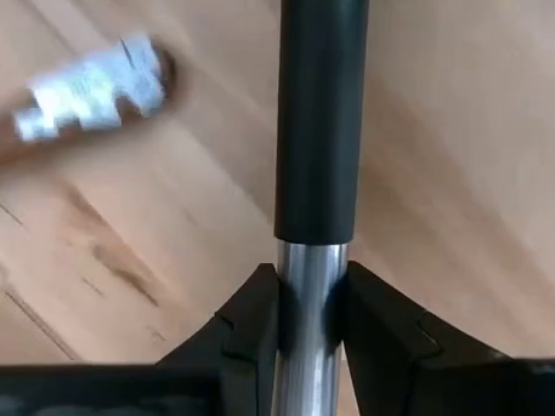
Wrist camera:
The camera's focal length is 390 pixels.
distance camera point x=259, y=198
12.9 centimeters

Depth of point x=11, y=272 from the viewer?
14.8 centimeters

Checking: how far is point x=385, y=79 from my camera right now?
11.8 centimeters

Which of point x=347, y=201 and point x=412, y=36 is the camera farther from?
Point x=412, y=36

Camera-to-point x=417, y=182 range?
12.1 centimeters

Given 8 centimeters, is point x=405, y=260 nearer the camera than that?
No

